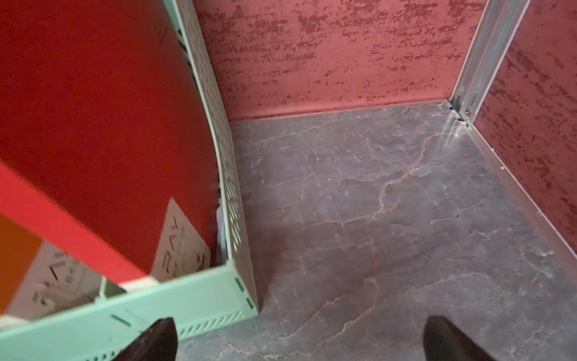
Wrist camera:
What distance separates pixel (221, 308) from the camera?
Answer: Close to 8.1 inches.
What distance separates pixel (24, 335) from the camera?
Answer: Close to 6.3 inches.
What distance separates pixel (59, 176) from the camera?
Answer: Close to 4.4 inches.
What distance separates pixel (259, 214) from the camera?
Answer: Close to 12.0 inches.
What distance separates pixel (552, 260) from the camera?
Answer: Close to 9.4 inches.
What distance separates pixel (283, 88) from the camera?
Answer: Close to 16.3 inches.
